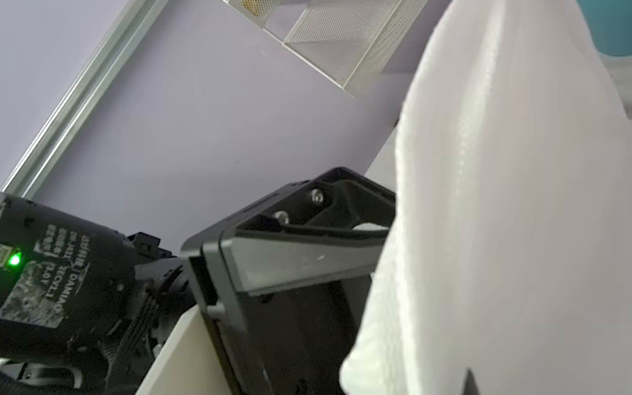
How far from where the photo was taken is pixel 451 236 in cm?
8.0

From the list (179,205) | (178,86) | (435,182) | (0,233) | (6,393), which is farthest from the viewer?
(179,205)

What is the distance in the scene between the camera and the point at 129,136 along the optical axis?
2.222 feet

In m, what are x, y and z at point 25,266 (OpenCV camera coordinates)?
(-0.105, 0.022, 0.206)

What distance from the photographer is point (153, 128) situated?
0.68 meters

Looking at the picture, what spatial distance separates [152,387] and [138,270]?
0.08 m

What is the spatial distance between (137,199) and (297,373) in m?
0.59

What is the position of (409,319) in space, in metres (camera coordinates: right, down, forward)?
(0.016, 0.018, 0.073)

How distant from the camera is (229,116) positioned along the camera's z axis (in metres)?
0.71

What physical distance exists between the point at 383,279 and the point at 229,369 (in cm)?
12.0

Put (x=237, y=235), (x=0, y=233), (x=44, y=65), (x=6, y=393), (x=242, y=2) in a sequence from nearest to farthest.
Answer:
1. (x=237, y=235)
2. (x=0, y=233)
3. (x=6, y=393)
4. (x=242, y=2)
5. (x=44, y=65)

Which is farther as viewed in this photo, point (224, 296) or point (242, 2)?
point (242, 2)

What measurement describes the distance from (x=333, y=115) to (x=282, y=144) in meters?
0.10

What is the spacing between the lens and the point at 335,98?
0.76 meters

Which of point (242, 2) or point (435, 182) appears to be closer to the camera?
point (435, 182)

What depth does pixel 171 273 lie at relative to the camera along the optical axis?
0.24 m

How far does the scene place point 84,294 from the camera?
0.22 metres

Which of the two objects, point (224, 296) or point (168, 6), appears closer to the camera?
point (224, 296)

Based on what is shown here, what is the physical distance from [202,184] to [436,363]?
27.56 inches

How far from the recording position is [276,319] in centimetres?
17.9

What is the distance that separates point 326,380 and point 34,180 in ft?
1.87

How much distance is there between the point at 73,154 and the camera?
0.66 meters

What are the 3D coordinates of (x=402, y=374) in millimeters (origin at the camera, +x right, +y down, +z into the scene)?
(15, 27, 74)
